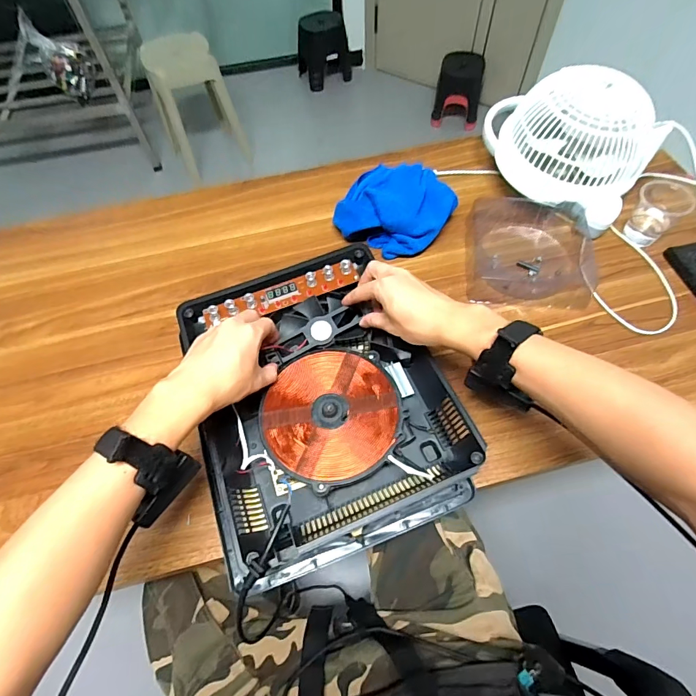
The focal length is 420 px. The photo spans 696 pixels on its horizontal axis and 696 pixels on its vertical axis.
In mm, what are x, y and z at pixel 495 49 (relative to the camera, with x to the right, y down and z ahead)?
(720, -1450, 2031)

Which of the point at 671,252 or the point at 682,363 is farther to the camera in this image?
the point at 671,252

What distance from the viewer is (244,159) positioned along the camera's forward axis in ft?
6.641

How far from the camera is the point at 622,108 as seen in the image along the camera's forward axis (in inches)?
23.91

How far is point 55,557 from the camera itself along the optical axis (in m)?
0.271

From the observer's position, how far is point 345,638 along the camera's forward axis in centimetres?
54.8

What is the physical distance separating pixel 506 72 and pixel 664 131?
1.794 m

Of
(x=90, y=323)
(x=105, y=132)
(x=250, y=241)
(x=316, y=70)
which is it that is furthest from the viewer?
(x=316, y=70)

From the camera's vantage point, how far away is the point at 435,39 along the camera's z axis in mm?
2189

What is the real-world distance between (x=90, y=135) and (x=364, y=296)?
2.202m

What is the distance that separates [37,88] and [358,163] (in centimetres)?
188.3

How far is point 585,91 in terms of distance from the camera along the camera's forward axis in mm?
613

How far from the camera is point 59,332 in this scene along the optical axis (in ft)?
1.981

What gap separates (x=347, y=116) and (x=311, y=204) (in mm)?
1819

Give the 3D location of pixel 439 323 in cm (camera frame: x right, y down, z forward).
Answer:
(9.1, -2.4, 41.6)

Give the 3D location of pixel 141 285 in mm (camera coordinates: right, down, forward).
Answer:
(-316, -95, 640)

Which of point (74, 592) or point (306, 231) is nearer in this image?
point (74, 592)

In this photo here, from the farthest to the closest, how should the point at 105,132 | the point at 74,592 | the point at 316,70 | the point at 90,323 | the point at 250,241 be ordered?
the point at 316,70 → the point at 105,132 → the point at 250,241 → the point at 90,323 → the point at 74,592

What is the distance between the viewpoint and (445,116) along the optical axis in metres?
2.146

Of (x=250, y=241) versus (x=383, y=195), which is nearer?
(x=383, y=195)

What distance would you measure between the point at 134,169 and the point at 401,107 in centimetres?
142.8

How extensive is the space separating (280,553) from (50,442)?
33.7 centimetres

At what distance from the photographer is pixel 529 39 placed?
1.918m
